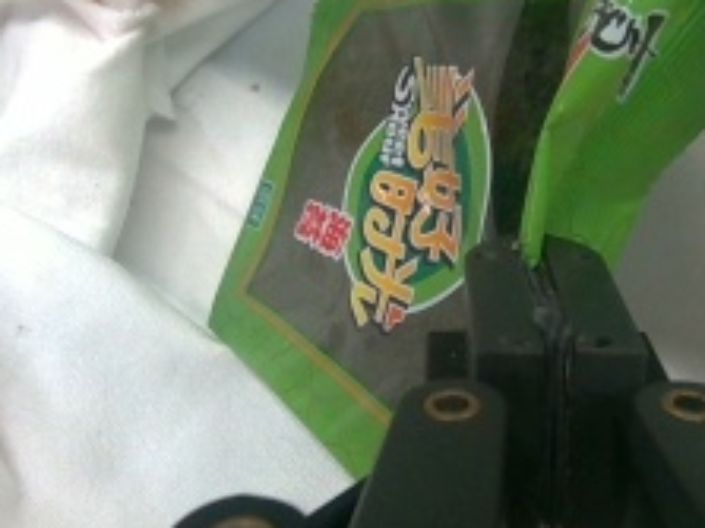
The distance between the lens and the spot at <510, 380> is 7.6 centimeters.
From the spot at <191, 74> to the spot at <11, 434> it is 13.0 centimeters.
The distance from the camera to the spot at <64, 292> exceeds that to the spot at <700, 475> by 12.8 centimeters.
